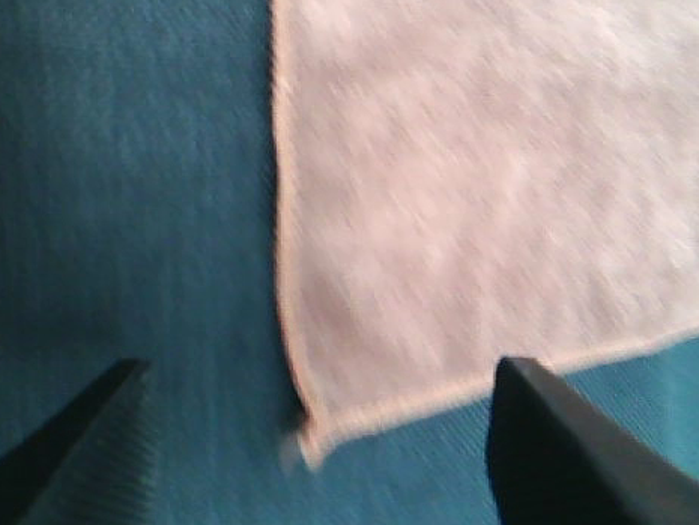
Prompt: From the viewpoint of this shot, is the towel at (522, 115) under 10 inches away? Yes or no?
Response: yes

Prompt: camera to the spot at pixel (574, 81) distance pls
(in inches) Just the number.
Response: 8.8

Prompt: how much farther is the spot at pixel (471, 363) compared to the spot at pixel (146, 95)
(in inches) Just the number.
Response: 2.4

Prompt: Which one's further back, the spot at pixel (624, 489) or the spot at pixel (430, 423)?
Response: spot at pixel (430, 423)

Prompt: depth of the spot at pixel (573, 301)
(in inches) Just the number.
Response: 9.1

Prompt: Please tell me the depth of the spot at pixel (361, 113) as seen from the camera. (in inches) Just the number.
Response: 7.0

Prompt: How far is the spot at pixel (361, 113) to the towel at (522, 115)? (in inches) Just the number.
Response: 2.3

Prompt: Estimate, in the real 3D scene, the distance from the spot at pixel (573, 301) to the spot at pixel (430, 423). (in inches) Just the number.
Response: 2.6

